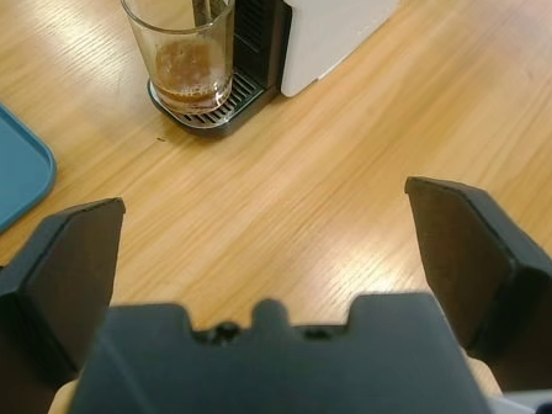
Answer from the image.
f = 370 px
Prompt: Need the closer of the drip grille at (215, 110) and the spot at (86, 270) to the camera.
Response: spot at (86, 270)

Prompt: Please verify whether the lens is less than 20 centimeters from the spot at (74, 107).
Response: No.

Prompt: Which one is more in the foreground, the spot at (288, 272) or the spot at (3, 296)?
Response: spot at (3, 296)

Prompt: distance camera the spot at (141, 116)
(in centimeters) Leave out the unit.
Response: 32.6

Prompt: How far away does the spot at (502, 35) sit from the point where this was shot? (in centimeters) Leave out the unit.
Response: 41.9

Prompt: Find the distance between the spot at (226, 233) and the camera. (in centimeters) Leave out the unit.
Response: 29.0

Prompt: What is the true 3D distance from the spot at (3, 296) to the drip grille at (215, 110)? (in centimeters) Leave out the unit.
Response: 25.7

